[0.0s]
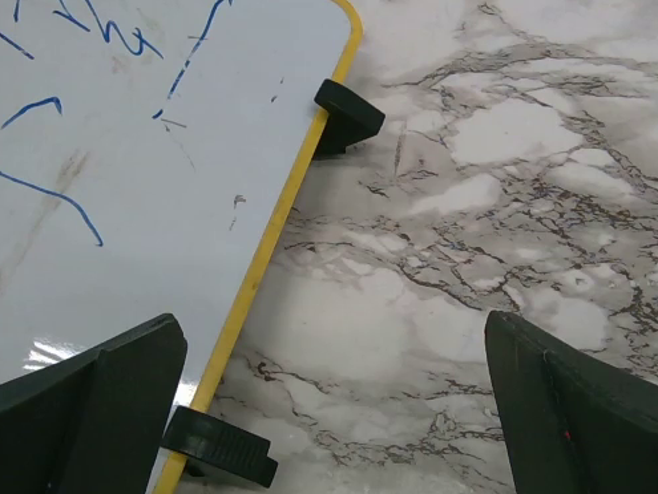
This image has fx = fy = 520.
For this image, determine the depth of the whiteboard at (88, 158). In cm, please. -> 19.0
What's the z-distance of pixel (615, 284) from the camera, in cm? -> 19.1
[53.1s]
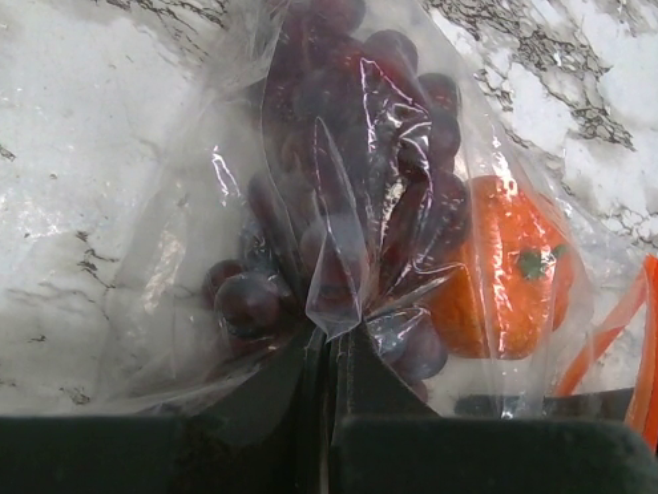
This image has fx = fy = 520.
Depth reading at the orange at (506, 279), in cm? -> 19.7
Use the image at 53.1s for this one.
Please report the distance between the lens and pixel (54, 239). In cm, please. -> 17.0
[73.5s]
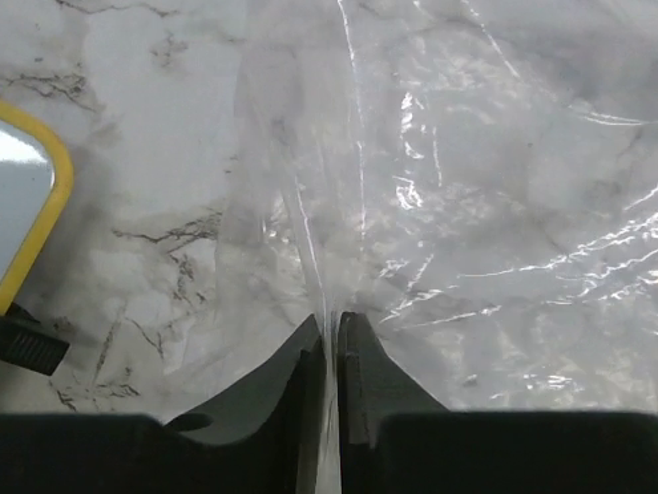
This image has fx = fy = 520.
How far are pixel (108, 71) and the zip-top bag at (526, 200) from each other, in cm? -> 18.7
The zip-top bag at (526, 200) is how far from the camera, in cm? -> 21.7
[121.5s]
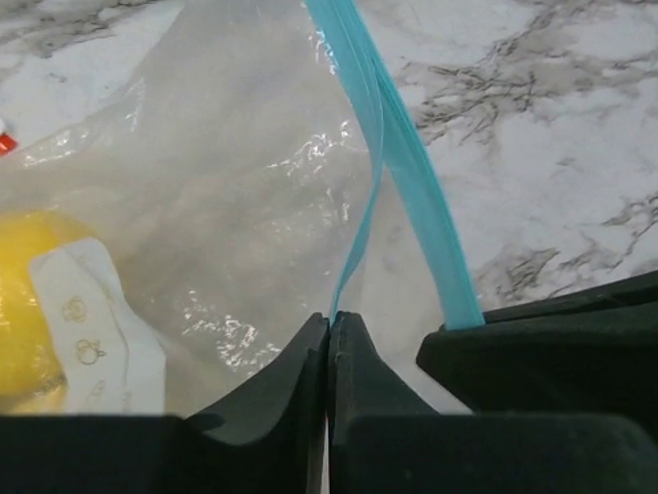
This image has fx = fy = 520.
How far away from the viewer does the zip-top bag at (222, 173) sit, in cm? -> 32.6
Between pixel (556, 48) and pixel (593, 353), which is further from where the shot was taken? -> pixel (556, 48)
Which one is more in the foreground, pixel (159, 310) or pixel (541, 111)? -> pixel (159, 310)
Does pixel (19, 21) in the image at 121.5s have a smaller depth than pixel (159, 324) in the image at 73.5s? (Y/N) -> N
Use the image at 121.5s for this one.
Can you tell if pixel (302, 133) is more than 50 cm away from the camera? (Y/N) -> N
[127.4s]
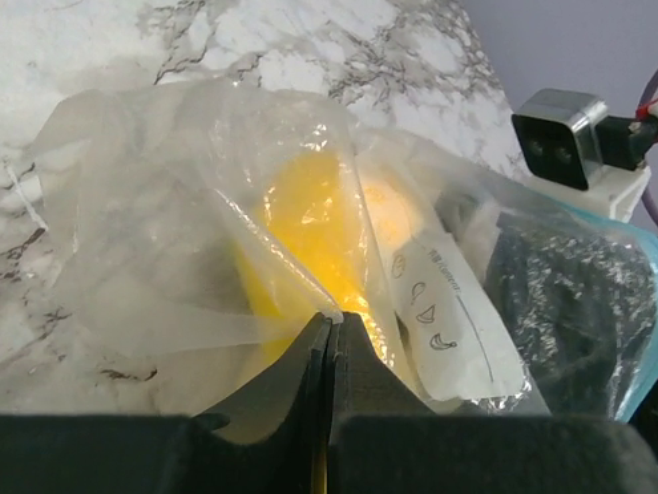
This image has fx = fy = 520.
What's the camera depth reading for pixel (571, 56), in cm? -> 60.5
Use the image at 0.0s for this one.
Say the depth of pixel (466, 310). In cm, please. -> 19.9
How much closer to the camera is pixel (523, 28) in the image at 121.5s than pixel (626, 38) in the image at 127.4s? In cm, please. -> 18.3
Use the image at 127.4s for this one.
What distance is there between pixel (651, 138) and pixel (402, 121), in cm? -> 21.8
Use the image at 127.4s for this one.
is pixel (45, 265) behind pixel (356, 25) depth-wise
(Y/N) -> N
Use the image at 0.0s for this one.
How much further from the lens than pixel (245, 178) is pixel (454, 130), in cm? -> 3.9
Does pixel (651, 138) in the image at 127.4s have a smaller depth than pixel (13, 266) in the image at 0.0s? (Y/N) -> N
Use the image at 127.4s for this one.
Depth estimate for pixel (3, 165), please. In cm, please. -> 19.4
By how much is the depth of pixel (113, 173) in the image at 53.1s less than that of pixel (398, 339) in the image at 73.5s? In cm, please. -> 2.9
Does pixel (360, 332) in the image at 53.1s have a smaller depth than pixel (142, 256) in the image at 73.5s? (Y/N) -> Y
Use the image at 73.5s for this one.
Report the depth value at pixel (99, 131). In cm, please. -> 22.4
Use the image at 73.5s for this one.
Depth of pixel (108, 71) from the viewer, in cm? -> 22.8
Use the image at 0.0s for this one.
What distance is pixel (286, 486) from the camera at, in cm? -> 17.8
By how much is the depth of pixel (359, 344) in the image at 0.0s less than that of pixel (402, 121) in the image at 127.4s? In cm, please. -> 22.0
